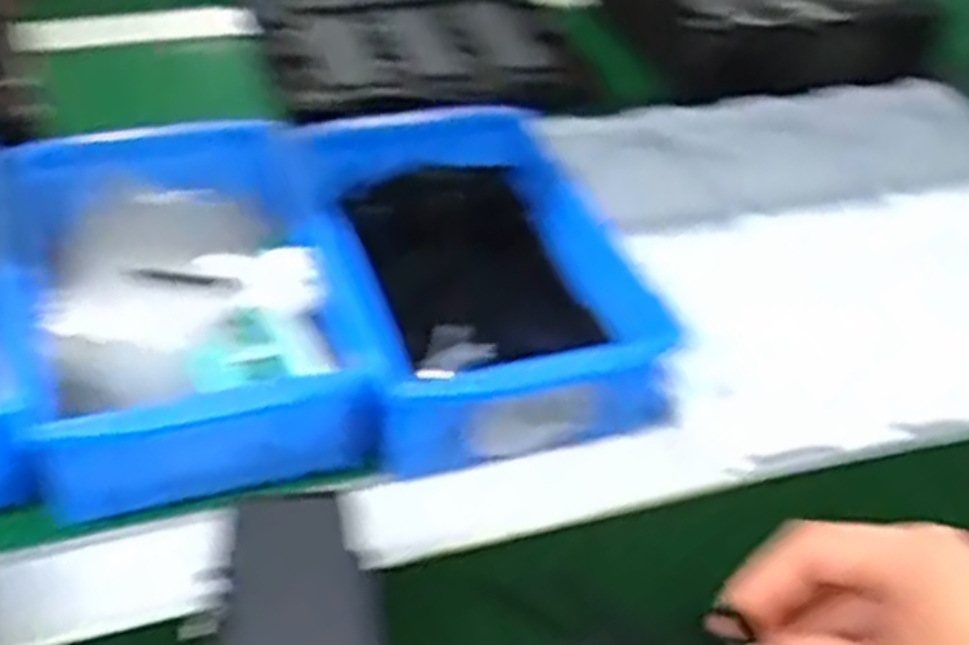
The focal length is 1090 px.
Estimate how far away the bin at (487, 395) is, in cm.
52.4
